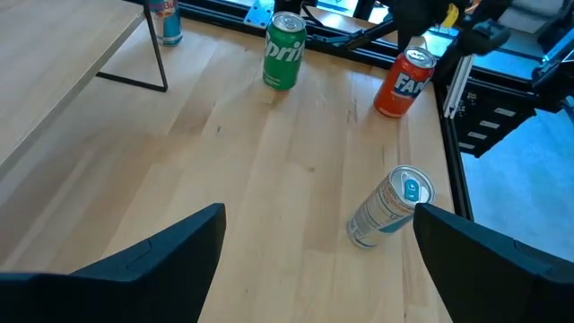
Query: If you pull the red can at pixel (x=411, y=71) toward the centre of the photo, on which side of it are you, right or left?
a. left
b. right
Result: a
Query: Which direction, right or left, would a camera pan that heads toward the red can at pixel (x=411, y=71)?
a. left
b. right
Result: b
